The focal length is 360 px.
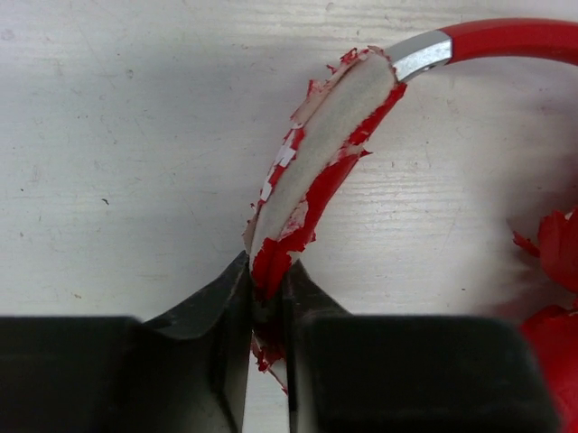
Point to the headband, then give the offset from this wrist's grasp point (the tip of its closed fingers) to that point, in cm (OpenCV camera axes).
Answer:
[325, 171], offset (1.8, -3.1, -4.6)

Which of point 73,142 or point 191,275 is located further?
point 191,275

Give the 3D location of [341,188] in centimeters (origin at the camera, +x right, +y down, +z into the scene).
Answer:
(2.3, -1.3, 14.0)

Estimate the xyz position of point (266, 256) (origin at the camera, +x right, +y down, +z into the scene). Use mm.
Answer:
(-5, 12, 114)

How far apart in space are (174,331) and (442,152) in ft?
0.382

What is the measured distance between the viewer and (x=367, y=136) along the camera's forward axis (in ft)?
0.328

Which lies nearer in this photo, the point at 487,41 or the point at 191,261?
the point at 487,41

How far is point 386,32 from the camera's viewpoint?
0.393ft

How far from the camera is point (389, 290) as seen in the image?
15.8cm

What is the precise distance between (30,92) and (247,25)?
8.1 cm

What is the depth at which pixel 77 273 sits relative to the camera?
15.3 centimetres

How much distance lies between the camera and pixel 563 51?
0.325 ft

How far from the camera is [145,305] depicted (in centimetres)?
15.9

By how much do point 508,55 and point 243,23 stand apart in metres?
0.083

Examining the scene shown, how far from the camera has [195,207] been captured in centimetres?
14.2

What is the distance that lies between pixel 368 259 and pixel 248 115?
0.254ft

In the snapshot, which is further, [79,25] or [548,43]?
[79,25]

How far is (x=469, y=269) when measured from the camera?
15.5 cm
